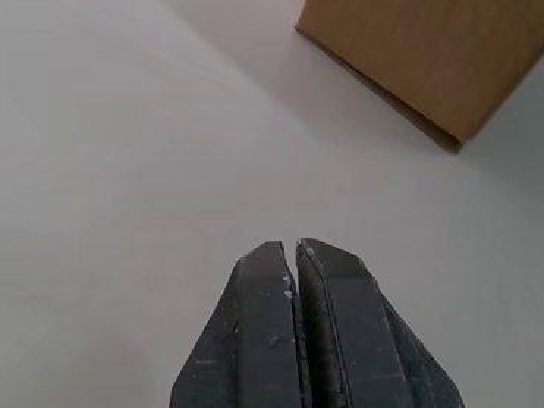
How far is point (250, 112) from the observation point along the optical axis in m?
0.167

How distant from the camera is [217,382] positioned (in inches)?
2.54

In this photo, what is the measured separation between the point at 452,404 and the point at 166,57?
0.437 feet

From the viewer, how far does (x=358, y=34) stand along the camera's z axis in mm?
181

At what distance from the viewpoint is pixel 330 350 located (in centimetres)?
6.7

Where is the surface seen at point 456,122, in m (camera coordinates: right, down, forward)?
(0.056, -0.025, 0.179)

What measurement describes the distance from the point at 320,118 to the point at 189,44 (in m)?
0.045

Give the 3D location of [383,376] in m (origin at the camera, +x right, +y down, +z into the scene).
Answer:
(0.012, 0.019, 0.063)

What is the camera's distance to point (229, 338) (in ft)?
0.232

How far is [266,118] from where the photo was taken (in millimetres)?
167

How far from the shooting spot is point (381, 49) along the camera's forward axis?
18.0 centimetres

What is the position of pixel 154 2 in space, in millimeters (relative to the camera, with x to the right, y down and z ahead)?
(-37, -63, 180)

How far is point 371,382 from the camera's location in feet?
0.202

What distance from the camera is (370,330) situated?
68mm
